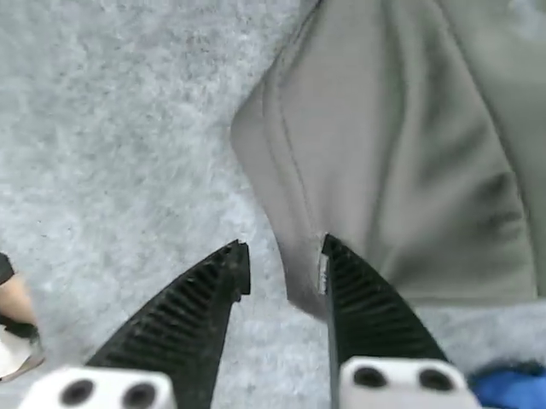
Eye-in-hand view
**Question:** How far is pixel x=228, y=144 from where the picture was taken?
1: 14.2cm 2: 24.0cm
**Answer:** 1

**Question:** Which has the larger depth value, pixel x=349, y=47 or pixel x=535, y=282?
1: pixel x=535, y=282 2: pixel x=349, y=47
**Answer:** 1

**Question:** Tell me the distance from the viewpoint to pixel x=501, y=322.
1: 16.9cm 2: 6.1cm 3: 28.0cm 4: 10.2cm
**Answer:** 1

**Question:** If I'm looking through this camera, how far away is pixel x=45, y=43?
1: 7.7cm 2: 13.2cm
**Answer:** 2

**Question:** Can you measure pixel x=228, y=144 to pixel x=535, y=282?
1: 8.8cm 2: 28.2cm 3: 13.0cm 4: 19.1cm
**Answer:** 3

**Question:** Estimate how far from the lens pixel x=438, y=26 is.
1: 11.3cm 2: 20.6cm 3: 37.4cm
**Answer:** 1

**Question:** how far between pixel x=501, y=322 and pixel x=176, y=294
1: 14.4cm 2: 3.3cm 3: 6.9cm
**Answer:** 1

